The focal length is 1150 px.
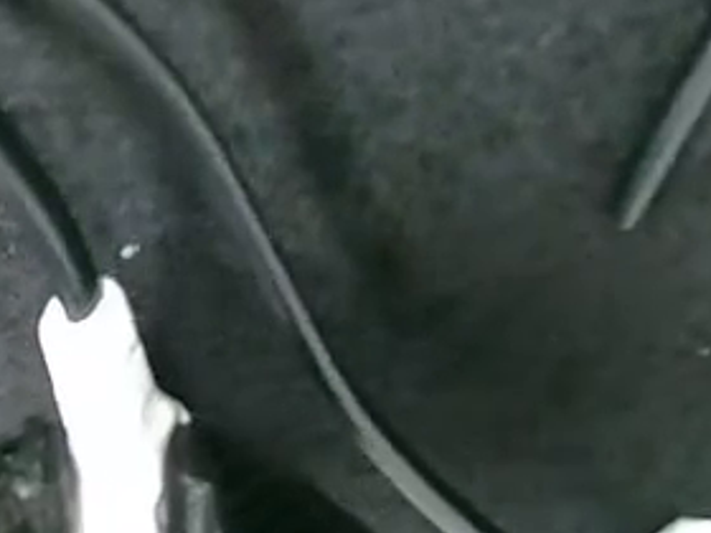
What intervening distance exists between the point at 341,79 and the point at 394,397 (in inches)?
1.51

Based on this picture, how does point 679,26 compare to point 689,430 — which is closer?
point 679,26

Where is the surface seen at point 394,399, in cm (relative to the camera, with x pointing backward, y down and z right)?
(-12.7, 1.5, 0.4)

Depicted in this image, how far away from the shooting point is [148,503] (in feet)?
0.408

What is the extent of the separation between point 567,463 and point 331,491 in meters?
0.027

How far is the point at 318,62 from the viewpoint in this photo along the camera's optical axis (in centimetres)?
10.4

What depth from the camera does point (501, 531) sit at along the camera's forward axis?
133 millimetres

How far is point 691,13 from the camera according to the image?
0.103 m

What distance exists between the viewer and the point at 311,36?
0.337 ft

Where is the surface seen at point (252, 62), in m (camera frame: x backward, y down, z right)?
(-0.104, -0.018, -0.009)

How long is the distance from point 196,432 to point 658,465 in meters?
0.051

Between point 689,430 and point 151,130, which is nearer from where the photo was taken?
point 151,130

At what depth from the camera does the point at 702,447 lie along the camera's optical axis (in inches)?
5.17

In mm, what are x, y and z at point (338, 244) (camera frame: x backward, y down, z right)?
(-116, -2, -2)

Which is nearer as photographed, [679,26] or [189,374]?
[679,26]

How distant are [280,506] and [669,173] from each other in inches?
1.90

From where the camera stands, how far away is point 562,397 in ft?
0.417

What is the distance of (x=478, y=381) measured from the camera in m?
0.126

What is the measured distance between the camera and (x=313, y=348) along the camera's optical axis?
0.120m

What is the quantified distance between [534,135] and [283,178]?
0.076 ft
